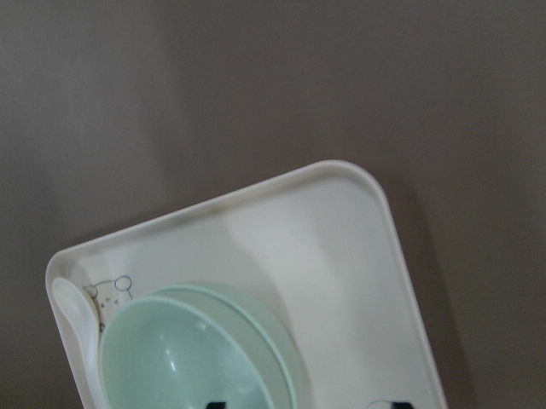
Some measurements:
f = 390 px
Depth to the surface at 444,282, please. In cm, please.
Approximately 23.1 cm.
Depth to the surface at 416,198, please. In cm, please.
Approximately 23.1 cm.
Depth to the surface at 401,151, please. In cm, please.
Approximately 23.2 cm.
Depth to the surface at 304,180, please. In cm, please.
Approximately 25.2 cm.
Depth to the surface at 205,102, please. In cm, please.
Approximately 28.0 cm.
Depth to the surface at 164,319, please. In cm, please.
Approximately 25.9 cm.
